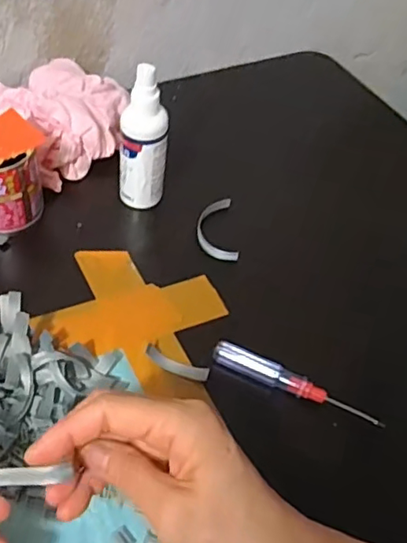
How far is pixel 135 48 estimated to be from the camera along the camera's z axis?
59.8cm

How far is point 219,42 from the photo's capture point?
0.65 metres

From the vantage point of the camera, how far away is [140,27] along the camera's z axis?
584 millimetres

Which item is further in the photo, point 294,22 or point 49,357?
point 294,22

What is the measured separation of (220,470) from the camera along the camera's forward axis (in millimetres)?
259

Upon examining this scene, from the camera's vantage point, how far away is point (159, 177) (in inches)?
19.41

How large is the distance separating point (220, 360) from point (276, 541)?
16.9cm

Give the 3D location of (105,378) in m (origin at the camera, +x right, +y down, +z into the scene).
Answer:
(-0.070, 0.076, 0.390)

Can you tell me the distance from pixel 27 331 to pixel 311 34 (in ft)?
1.72

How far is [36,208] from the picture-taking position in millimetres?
476

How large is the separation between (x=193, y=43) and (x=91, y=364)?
0.41 metres

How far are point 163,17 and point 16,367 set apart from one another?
1.327 ft

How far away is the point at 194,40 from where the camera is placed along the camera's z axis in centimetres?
63.2

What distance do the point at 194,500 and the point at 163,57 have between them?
1.656 ft

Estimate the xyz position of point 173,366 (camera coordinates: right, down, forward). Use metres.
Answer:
(-0.023, 0.069, 0.401)

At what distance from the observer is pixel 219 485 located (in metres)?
0.26

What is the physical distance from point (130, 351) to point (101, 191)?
0.19m

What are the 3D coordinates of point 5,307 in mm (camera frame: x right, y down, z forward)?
(-151, 28, 410)

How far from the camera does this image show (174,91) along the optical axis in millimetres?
629
